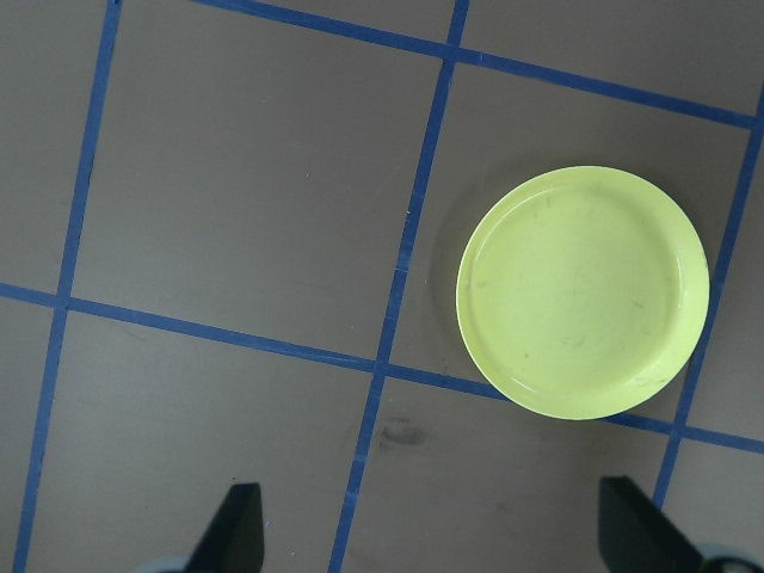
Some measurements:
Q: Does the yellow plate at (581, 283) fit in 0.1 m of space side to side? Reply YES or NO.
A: NO
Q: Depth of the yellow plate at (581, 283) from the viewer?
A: Close to 41.2 cm.
